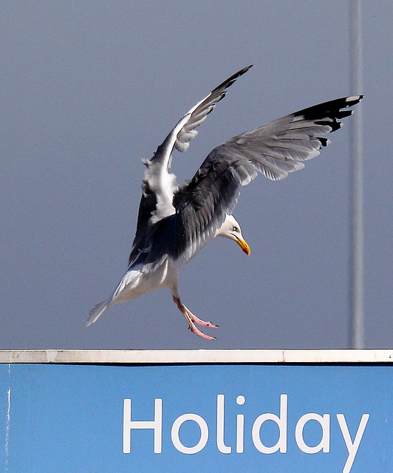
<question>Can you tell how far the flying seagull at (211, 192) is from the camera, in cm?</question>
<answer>296.6</answer>
